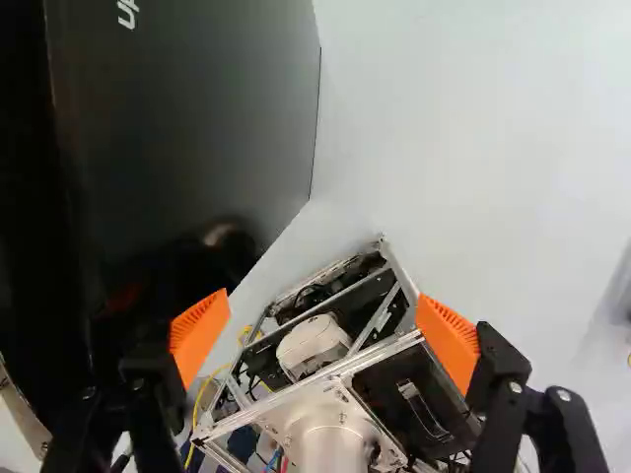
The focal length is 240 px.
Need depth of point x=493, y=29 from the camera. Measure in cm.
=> around 66.5 cm
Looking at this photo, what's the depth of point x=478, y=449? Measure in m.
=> around 0.080 m
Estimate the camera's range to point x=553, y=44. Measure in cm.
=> around 66.2 cm
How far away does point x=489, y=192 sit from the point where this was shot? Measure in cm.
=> around 80.5 cm
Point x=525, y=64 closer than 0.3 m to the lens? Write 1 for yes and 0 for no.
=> 0
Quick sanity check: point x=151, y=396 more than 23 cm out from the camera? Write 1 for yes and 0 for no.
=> 0
